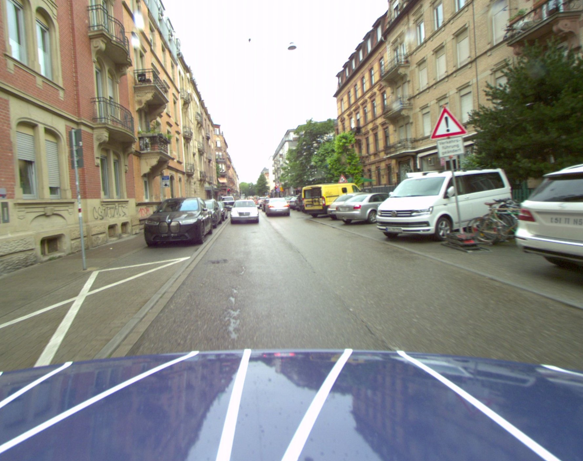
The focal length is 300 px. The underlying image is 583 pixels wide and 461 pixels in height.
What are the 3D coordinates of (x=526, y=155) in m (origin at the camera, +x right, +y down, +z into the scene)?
(9.48, -3.17, 13.57)

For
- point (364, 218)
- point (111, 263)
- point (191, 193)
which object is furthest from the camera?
point (191, 193)

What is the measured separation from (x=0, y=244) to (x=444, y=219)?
10.9m

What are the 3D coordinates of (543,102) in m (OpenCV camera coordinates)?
(9.71, -5.08, 12.82)

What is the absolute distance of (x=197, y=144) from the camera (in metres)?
33.1

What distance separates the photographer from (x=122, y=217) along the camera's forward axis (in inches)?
479

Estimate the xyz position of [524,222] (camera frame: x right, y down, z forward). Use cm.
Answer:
(377, -16, 557)

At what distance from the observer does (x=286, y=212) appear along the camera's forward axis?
2356 centimetres

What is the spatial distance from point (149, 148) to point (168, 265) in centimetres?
998

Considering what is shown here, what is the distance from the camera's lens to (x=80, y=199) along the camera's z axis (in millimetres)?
9171

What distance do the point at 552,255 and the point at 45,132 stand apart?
457 inches

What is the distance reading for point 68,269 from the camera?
7.07 m

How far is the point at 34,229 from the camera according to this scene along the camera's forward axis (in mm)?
7063

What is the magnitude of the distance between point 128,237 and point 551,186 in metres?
13.6

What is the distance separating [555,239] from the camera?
5103 millimetres

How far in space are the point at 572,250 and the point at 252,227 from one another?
14061mm

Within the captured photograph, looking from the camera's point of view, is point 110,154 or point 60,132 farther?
point 110,154

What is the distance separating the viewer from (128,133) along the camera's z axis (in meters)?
11.1

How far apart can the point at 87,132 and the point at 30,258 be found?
4.99 meters

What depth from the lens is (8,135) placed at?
6.14 meters

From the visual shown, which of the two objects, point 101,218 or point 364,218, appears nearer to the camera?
point 101,218

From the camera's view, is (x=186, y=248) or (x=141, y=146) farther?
(x=141, y=146)

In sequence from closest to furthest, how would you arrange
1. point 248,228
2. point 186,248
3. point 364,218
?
point 186,248
point 364,218
point 248,228
